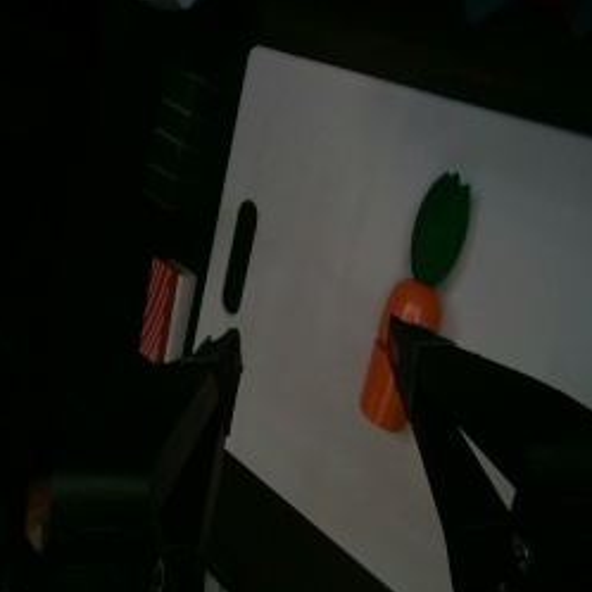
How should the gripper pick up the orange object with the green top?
Grip gently across its orange body
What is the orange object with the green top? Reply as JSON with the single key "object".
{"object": "toy carrot"}
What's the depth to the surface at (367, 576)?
About 0.285 meters
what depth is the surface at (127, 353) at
About 0.425 meters
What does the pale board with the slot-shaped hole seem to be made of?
Probably plastic
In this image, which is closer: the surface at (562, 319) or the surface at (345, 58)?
The surface at (562, 319)
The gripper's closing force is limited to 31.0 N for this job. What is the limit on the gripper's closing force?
The closing force is limited to 31.0 N.
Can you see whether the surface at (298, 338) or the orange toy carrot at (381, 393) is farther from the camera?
The surface at (298, 338)
